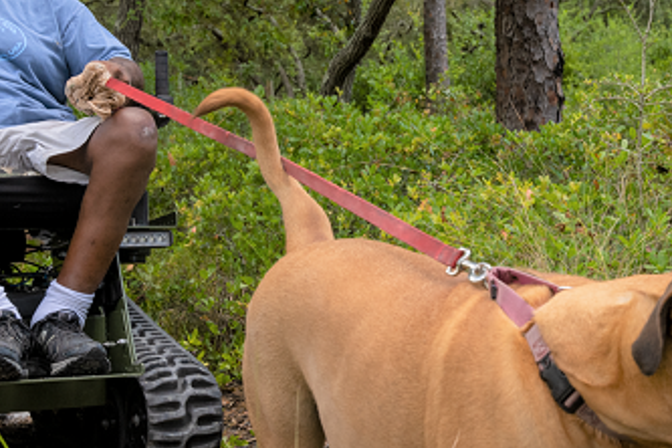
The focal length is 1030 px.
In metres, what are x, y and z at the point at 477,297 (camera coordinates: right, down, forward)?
(0.37, 0.19, 2.62)

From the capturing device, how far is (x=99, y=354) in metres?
4.23

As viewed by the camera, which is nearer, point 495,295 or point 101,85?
point 495,295

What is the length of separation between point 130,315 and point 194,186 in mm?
2476

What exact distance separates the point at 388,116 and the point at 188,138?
1.70 m

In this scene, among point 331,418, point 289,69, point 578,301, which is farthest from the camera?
point 289,69

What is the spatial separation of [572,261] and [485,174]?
2.45m

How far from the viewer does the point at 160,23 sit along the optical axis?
18.1 meters

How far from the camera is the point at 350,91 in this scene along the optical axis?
44.9ft

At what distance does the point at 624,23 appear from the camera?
68.8 feet

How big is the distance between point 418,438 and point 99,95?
7.95 ft

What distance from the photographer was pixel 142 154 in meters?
4.33

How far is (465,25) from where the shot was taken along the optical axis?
63.1 ft

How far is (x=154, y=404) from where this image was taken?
4377 millimetres

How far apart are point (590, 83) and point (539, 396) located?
5.46 metres

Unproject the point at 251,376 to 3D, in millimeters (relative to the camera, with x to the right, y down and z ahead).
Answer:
(-251, 468, 3202)

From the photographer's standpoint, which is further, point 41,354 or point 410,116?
point 410,116

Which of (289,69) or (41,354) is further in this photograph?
(289,69)

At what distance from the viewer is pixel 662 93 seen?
248 inches

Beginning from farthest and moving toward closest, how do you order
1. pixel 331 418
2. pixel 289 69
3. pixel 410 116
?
pixel 289 69 → pixel 410 116 → pixel 331 418

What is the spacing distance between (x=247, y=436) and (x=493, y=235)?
164cm

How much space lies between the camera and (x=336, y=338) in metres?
2.82

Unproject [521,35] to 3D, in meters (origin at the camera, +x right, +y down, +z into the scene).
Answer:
(1.60, -1.62, 8.68)
